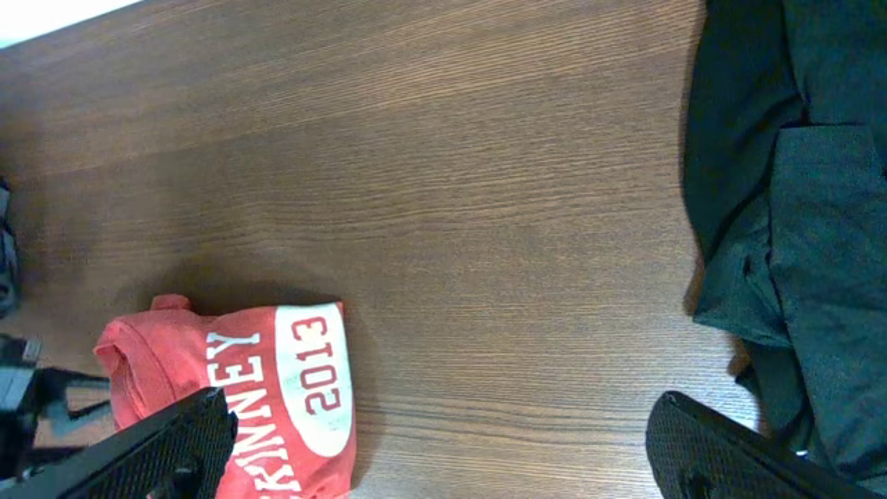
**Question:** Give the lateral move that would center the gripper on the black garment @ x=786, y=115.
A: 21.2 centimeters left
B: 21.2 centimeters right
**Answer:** B

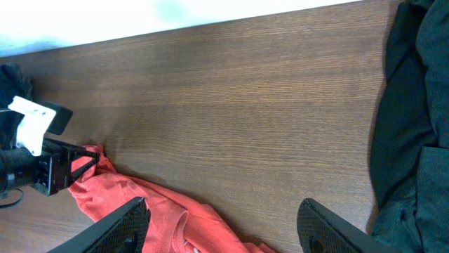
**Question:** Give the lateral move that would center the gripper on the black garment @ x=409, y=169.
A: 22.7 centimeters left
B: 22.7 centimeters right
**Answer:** B

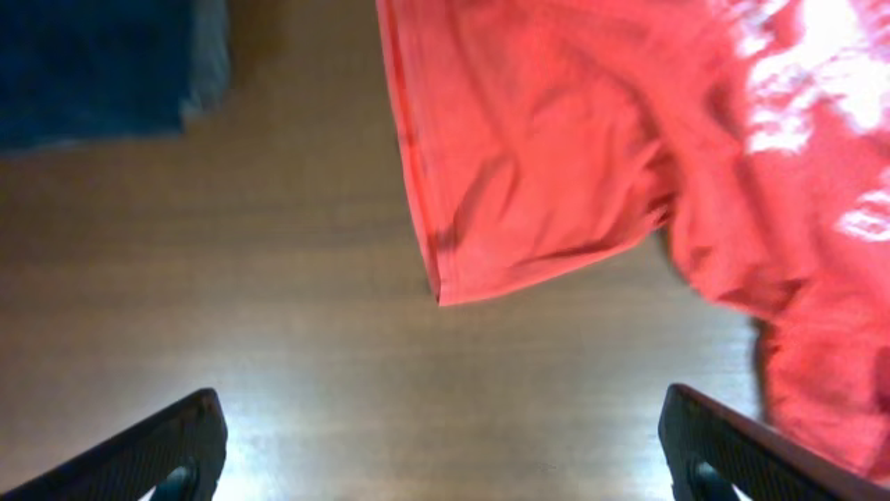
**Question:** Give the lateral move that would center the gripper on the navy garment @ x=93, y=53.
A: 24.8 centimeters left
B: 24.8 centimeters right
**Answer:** A

